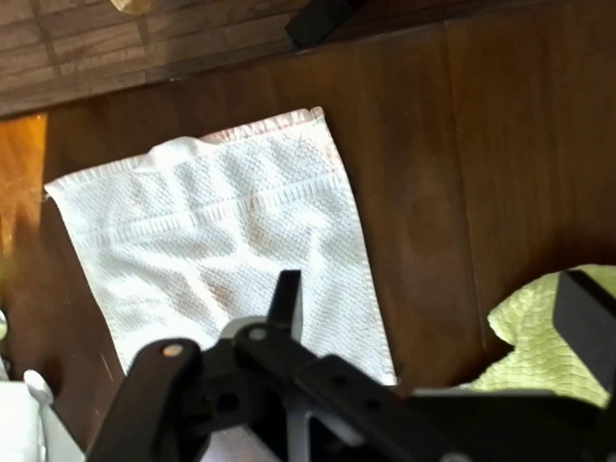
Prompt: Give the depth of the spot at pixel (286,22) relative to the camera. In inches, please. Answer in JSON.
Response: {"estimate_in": 44.7}

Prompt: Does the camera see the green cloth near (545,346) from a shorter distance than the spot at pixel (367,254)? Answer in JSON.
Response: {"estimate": true}

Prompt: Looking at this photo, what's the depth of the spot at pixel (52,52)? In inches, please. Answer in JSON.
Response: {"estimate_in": 51.4}

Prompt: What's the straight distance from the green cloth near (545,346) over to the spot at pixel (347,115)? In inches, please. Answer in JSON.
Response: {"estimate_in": 9.1}

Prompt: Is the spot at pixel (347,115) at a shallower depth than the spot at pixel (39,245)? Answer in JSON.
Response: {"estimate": true}

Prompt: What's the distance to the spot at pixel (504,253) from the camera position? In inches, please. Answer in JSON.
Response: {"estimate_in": 15.2}

